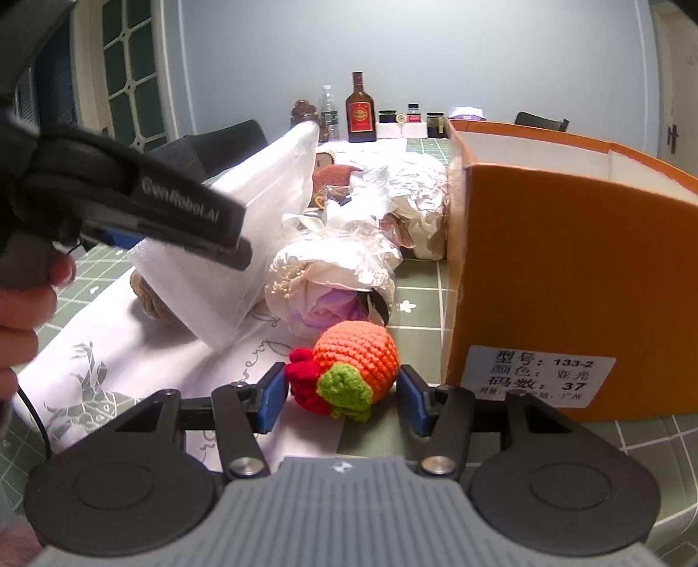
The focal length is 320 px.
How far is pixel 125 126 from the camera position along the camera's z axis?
1411mm

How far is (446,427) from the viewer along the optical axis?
2.84 inches

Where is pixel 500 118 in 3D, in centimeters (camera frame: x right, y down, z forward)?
(59.4, -66.5, 101.3)

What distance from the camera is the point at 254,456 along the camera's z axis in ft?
0.198

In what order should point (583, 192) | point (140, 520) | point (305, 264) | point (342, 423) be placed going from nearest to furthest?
point (140, 520), point (583, 192), point (342, 423), point (305, 264)

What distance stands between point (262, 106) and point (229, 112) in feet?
0.548

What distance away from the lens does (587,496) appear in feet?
0.124

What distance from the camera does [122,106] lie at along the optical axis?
134.0cm

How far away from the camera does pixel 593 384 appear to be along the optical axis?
0.377 ft

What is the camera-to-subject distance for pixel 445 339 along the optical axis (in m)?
0.165

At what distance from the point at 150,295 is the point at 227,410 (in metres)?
0.166

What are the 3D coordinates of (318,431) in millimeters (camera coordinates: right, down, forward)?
(-13, 68, 151)

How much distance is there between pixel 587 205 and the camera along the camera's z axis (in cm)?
7.9

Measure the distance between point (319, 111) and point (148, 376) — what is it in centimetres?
121.4

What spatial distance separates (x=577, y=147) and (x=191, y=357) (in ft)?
1.440

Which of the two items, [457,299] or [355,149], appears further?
[355,149]

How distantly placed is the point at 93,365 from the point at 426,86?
49.82 inches

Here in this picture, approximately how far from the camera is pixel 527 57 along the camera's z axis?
84.6 centimetres

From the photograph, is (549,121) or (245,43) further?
(245,43)

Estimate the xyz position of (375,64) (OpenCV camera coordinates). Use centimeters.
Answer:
(11.7, -85.4, 100.4)

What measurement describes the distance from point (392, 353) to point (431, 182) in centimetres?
17.8

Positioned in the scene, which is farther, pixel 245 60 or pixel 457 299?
pixel 245 60

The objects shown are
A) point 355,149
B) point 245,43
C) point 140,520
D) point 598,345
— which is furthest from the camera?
point 245,43
